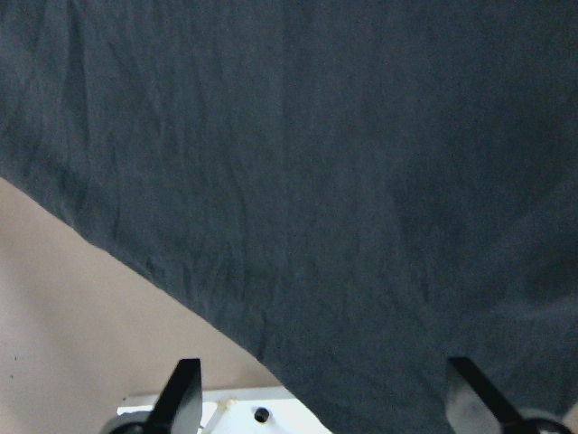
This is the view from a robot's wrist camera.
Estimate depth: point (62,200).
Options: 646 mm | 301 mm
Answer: 301 mm
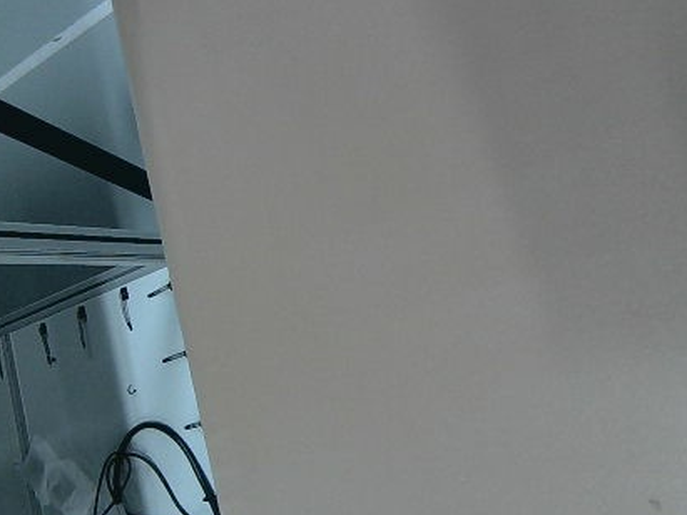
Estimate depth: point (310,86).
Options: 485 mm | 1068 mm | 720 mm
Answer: 485 mm
